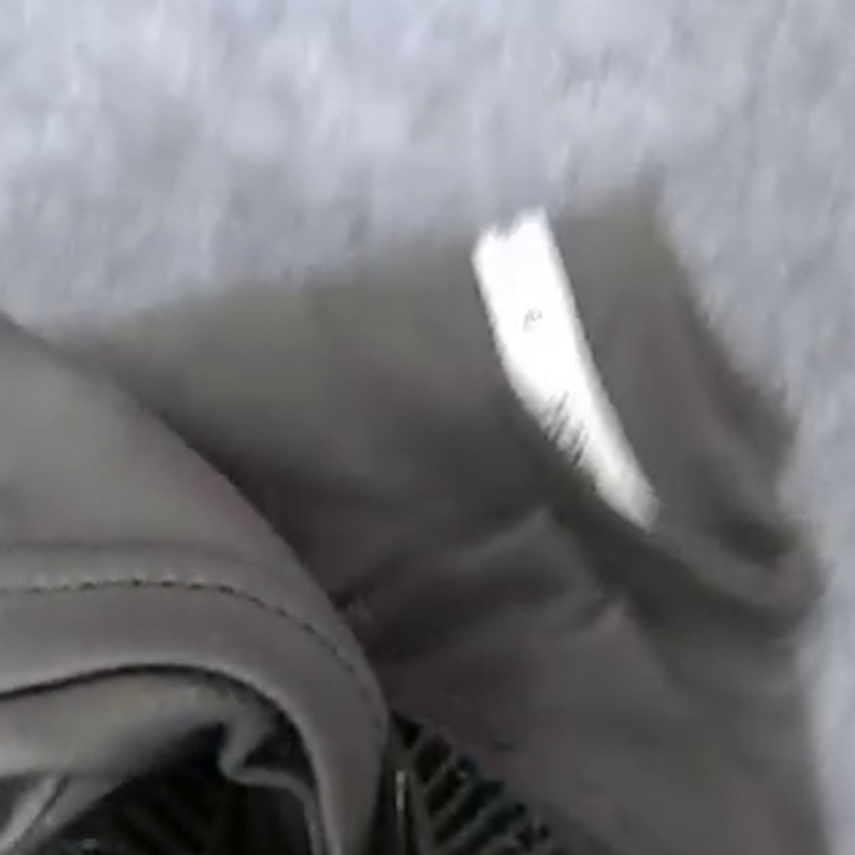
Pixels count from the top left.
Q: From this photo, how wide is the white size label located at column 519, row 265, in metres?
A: Just about 0.013 metres.
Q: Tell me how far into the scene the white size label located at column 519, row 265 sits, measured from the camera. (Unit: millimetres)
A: The white size label located at column 519, row 265 sits about 192 millimetres away.
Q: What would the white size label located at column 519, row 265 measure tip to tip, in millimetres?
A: 46 millimetres.
